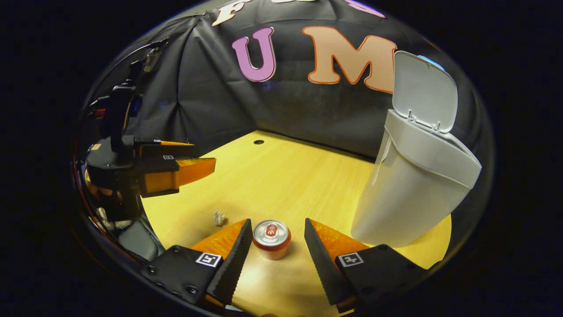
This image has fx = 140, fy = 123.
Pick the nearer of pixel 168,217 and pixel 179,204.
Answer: pixel 168,217
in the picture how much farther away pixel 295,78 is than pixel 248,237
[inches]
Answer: 13.1 inches
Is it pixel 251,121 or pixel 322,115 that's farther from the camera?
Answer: pixel 251,121
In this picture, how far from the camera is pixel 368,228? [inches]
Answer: 8.2 inches
